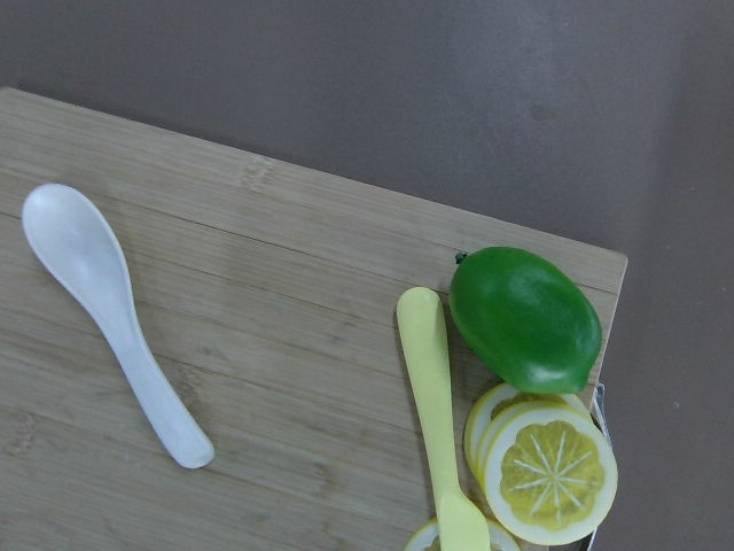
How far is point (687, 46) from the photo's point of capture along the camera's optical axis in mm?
278

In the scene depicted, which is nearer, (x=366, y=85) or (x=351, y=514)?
(x=351, y=514)

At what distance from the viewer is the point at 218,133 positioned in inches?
11.12

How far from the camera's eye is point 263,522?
25.2cm

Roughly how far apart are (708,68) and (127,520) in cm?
37.2

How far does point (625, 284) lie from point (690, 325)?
0.038 metres

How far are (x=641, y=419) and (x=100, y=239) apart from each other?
0.910ft

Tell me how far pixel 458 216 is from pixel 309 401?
4.54 inches

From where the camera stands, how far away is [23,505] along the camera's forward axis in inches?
10.12

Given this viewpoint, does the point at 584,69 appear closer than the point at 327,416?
No

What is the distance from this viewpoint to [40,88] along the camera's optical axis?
11.35 inches

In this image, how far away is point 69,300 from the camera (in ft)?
0.866

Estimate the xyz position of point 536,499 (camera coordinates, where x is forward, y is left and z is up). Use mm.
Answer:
(231, -73, -98)

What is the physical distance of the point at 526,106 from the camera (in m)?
0.278

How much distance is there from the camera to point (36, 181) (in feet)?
0.884

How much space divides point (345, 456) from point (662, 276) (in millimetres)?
182

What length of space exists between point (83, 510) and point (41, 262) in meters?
0.123

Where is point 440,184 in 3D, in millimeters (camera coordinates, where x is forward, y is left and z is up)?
(276, -38, 47)

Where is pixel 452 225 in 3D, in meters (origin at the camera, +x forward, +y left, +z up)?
(0.260, -0.041, 0.024)

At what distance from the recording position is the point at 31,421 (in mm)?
260
